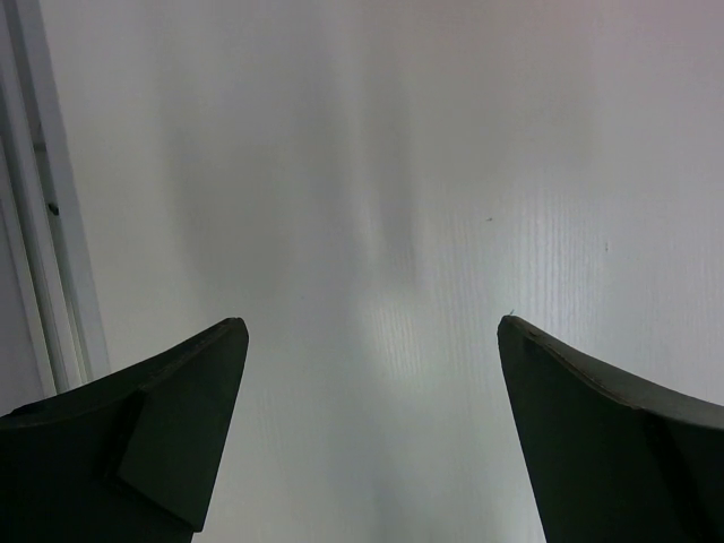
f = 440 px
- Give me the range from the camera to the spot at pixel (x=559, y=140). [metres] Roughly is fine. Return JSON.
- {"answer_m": 0.29}
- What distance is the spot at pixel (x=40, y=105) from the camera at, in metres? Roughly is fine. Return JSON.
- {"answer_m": 0.28}
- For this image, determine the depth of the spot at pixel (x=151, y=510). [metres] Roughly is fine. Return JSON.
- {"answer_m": 0.09}
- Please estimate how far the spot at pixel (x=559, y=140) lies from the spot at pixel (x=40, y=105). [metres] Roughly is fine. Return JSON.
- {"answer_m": 0.34}
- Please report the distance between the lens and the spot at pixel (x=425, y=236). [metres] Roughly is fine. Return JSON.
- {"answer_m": 0.30}
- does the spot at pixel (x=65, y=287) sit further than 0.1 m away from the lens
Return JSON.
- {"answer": true}
